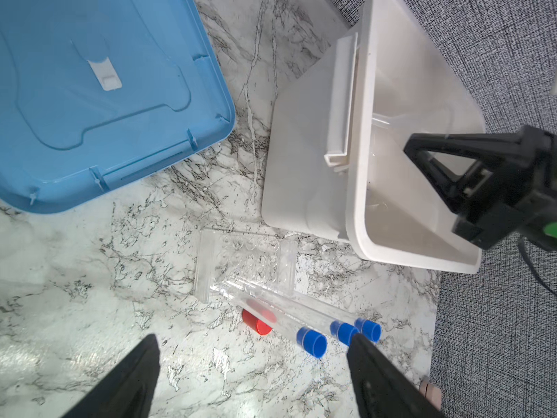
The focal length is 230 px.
in-hand camera vertical offset from the tool axis to the white bin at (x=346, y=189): up: 16 mm
gap fingertips the blue lid at (x=311, y=340): 95 mm
lateral correction for the white bin: right
